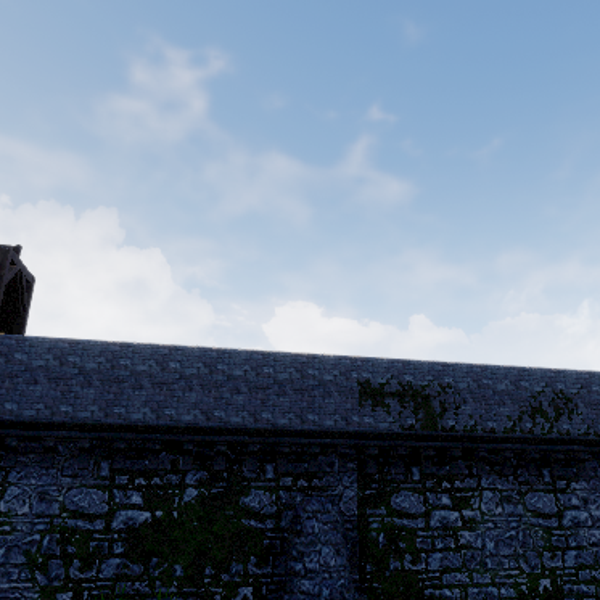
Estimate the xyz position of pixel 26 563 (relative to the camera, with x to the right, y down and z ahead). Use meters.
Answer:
(-7.59, 7.36, 14.35)

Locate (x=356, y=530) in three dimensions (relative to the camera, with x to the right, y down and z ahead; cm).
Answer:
(181, 738, 1633)

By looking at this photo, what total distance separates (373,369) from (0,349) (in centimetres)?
1178

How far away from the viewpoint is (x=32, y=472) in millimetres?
15143

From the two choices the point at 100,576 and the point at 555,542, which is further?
the point at 555,542

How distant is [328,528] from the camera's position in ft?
51.1

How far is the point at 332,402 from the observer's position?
17.0 m

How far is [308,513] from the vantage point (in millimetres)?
15821

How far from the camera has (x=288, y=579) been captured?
592 inches

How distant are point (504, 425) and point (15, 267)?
18094 mm

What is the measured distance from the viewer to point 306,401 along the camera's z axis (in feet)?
55.4

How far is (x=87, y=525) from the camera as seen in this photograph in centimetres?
1495

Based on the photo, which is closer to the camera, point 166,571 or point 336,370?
point 166,571

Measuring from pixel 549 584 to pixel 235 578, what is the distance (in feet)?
34.3

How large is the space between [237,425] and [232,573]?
4.29 m

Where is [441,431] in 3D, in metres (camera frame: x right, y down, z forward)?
(4.84, 4.53, 17.42)

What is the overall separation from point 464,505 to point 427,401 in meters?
3.68

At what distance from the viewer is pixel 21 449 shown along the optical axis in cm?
1528

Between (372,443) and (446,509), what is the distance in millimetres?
3410

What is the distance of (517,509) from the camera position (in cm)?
1757

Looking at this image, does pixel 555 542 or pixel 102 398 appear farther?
pixel 555 542
